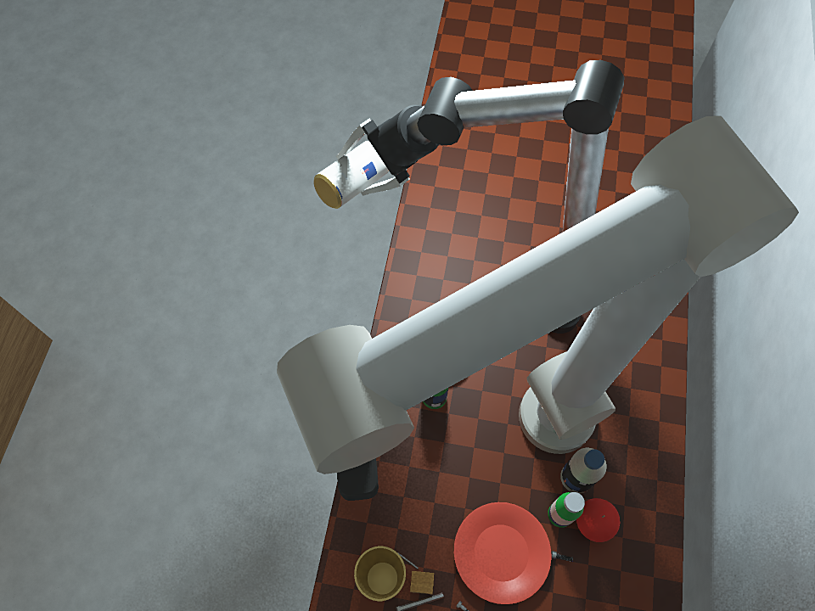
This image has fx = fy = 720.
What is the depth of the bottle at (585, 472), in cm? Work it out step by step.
True size ≈ 5.4 cm
Edges: (571, 458), (596, 482)
Apparent size = √((596 − 571)² + (482 − 458)²) = 35 px
Distance = focal length × true size ÷ apparent size = 720 × 5.4 ÷ 35 = 111.1 cm
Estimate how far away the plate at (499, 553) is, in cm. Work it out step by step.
True size ≈ 16.0 cm
Edges: (454, 553), (550, 553)
Apparent size = 550 − 454 = 96 px
Distance = focal length × true size ÷ apparent size = 720 × 16.0 ÷ 96 = 120.0 cm
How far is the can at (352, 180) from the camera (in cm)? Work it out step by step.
True size ≈ 6.4 cm
Edges: (338, 159), (360, 192)
Apparent size = √((360 − 338)² + (192 − 159)²) = 40 px
Distance = focal length × true size ÷ apparent size = 720 × 6.4 ÷ 40 = 115.2 cm
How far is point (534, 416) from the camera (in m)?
1.28
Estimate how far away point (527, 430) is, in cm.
127.4
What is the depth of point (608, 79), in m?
0.85
